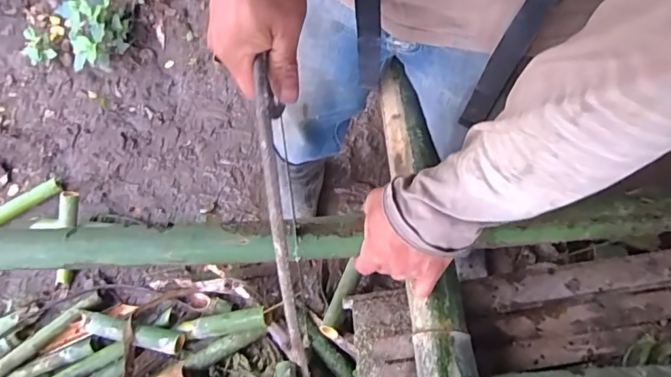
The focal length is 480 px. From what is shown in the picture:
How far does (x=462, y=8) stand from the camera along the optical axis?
40.6 cm

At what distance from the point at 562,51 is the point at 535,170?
8.4cm

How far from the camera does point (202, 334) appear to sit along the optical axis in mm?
1032

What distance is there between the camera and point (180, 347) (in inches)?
40.33

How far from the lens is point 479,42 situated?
16.85 inches

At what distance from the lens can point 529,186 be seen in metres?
0.365

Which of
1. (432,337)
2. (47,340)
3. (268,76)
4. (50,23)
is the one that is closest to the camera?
(268,76)

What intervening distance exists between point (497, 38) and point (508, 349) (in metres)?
0.346

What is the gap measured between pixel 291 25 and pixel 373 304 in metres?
0.351

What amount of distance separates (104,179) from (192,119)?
0.270 meters

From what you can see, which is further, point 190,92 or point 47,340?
point 190,92

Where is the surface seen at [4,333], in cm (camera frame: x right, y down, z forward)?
(-72.2, 31.7, 104.4)

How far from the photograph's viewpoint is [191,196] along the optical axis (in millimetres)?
1212

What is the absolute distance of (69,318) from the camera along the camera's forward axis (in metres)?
1.060

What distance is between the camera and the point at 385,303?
574 mm

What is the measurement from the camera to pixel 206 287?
104.8 centimetres

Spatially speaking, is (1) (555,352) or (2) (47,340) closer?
(1) (555,352)

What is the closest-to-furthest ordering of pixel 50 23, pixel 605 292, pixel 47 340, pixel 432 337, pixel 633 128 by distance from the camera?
1. pixel 633 128
2. pixel 432 337
3. pixel 605 292
4. pixel 47 340
5. pixel 50 23

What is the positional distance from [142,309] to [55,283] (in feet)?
0.877

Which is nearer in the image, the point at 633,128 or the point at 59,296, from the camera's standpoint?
the point at 633,128

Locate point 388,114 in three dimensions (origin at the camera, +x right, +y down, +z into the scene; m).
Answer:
(0.073, -0.101, 0.652)

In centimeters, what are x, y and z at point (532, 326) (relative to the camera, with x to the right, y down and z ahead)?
(22.7, 16.0, 55.2)

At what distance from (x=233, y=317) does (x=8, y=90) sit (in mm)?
882
